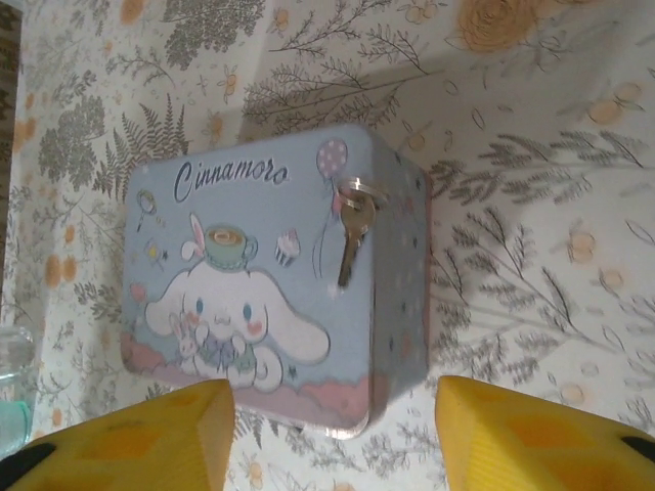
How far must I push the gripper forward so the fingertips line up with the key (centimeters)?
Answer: 7.8 cm
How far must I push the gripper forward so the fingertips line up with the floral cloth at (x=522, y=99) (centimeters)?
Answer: 14.1 cm
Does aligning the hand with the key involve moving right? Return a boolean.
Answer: True
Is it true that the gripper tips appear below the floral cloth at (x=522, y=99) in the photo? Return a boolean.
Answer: True
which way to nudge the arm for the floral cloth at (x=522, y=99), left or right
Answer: Right
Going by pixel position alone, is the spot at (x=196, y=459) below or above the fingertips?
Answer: Below
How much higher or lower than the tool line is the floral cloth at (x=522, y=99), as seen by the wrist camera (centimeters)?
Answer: Up 5.4 cm
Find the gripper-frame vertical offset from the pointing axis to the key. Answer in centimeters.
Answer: Up 1.4 cm
